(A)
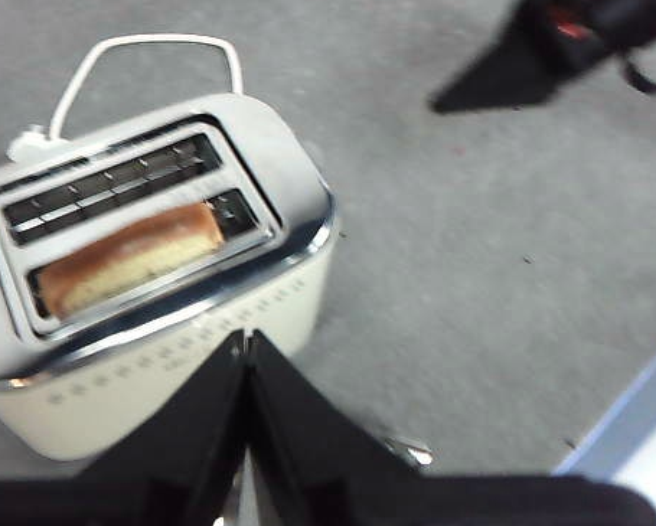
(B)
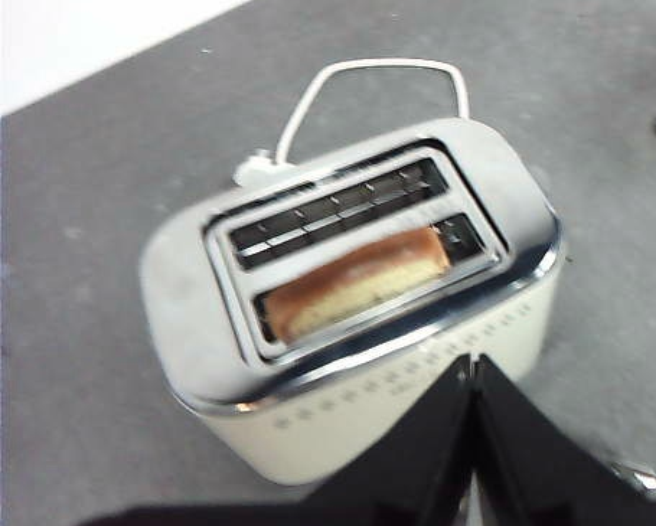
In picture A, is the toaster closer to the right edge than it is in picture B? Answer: no
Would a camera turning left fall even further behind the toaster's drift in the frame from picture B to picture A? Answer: no
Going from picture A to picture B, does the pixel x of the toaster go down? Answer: no
